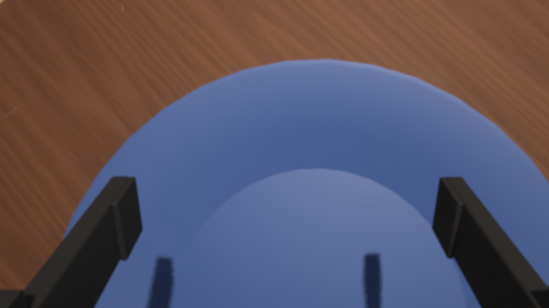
<question>What is the depth gap between the gripper fingertips and the plate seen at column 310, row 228, along the approach direction only? Report lengths in centimetres.</question>
<answer>~6.9 cm</answer>
<question>what in-plane offset gets the end effector aligned with the plate in the wrist cam view
Report lengths in centimetres.</question>
<answer>1.1 cm right and 5.9 cm down</answer>
